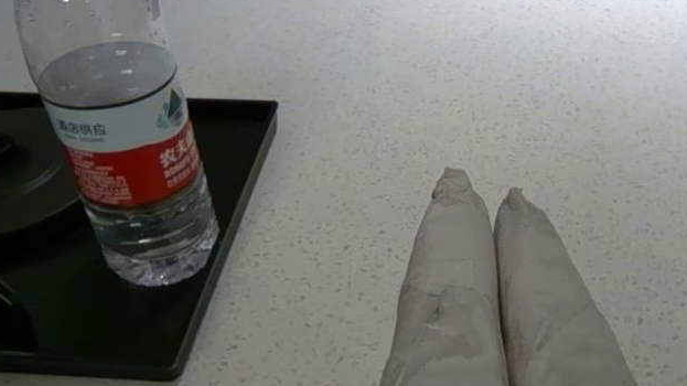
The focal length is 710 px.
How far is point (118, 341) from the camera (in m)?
0.38
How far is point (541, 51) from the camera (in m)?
0.61
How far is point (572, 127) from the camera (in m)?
0.53
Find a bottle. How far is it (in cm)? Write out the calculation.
Position in the image: (125, 122)
Edges: (38, 90), (171, 53)
Apparent span = sqrt((171 - 38)^2 + (90 - 53)^2) = 138 px
Physical span: about 6.1 cm
Depth = focal length * physical span / apparent span = 710 * 6.1 / 138 = 31.4 cm
